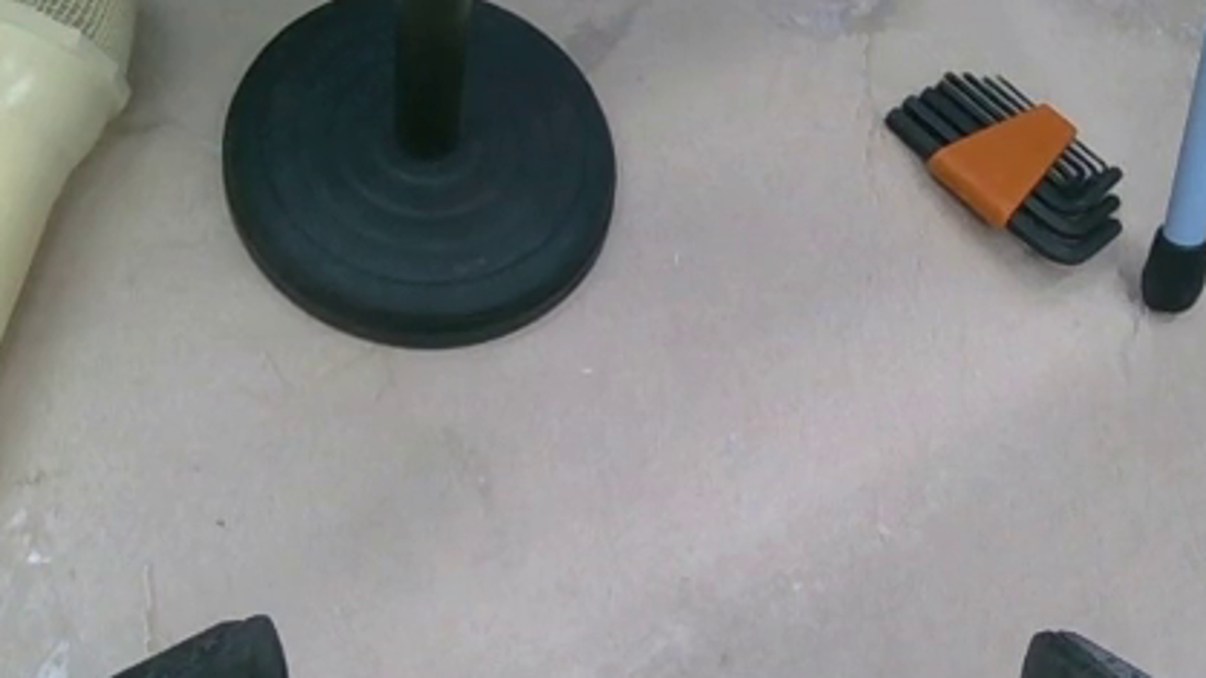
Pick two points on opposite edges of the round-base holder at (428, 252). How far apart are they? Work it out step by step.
True size: about 10.7 cm
Edge pixels: (222, 147), (612, 194)
Size in pixels = sqrt((612 - 222)^2 + (194 - 147)^2) = 393 px
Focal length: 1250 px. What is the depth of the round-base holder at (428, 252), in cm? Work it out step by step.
Depth = focal length * true size / size in pixels = 1250 * 10.7 / 393 = 34.0 cm
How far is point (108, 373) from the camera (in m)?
0.32
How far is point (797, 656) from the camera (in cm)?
34.5
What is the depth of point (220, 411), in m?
0.33
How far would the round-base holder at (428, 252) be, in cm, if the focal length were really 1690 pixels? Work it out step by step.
Depth = focal length * true size / size in pixels = 1690 * 10.7 / 393 = 46.0 cm
